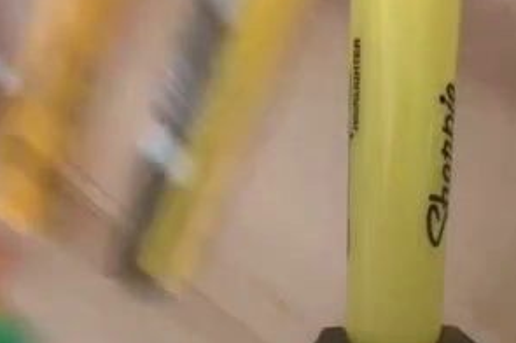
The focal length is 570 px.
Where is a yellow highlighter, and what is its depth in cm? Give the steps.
Position in the image: (397, 167)
Opposite edges: (349, 218), (447, 221)
Size in pixels = √((447 - 349)² + (221 - 218)²) = 98 px
True size ≈ 1.5 cm
Distance from the camera = focal length · true size / size in pixels = 570 · 1.5 / 98 = 8.7 cm
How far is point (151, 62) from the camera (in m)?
0.222
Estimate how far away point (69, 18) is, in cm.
22.3
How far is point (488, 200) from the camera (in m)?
0.189
